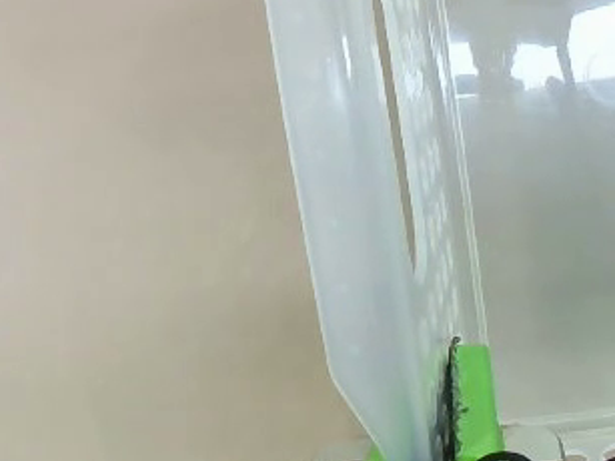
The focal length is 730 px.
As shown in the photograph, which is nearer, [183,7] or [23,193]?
[183,7]

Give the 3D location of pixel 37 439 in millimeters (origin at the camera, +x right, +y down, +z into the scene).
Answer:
(-111, 86, 274)

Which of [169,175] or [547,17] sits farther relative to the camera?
[169,175]

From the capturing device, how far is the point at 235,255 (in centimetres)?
22.0

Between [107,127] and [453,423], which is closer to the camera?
[453,423]

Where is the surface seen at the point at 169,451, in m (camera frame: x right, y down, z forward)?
(-0.051, 0.080, 0.252)

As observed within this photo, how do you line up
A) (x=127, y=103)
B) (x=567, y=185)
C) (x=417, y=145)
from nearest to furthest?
(x=417, y=145) → (x=567, y=185) → (x=127, y=103)

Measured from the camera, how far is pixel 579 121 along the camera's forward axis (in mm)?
177

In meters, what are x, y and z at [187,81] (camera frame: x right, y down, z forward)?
(-0.036, -0.043, 0.210)

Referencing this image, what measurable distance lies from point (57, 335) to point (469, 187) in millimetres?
158

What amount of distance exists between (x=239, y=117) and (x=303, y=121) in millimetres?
115

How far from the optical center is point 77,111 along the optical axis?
0.226 meters

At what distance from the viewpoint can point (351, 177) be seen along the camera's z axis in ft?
0.324

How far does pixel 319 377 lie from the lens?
0.223 metres

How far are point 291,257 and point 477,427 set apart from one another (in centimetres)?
10.8

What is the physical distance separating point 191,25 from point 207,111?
26mm

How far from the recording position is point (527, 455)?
0.106 m

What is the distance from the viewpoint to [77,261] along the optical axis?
24.2cm

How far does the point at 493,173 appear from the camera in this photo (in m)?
0.188

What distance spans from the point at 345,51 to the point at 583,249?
0.118 m

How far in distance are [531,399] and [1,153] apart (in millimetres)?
194

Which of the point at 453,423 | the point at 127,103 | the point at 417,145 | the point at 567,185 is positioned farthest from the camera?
the point at 127,103

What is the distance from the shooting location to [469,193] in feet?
0.626
